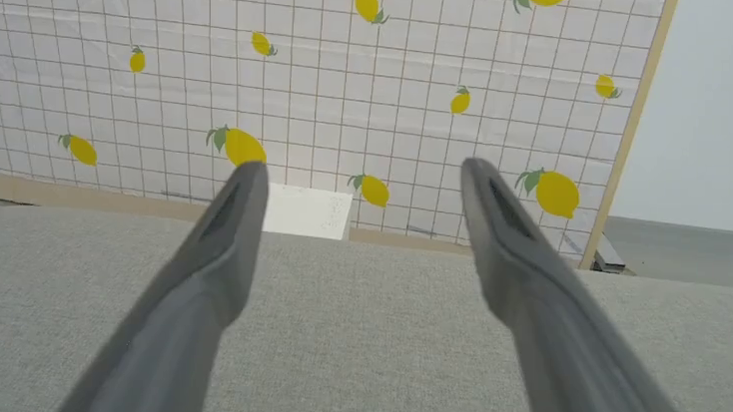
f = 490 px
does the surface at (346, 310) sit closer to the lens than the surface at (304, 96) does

yes

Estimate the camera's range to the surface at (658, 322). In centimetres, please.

roughly 36.8 centimeters

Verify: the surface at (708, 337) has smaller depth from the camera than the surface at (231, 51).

yes

